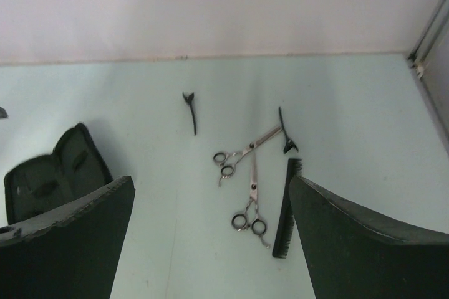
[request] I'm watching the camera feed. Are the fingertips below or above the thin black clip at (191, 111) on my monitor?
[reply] The fingertips appear below the thin black clip at (191, 111) in the 2D image.
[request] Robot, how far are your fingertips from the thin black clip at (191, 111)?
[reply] It's 0.435 m.
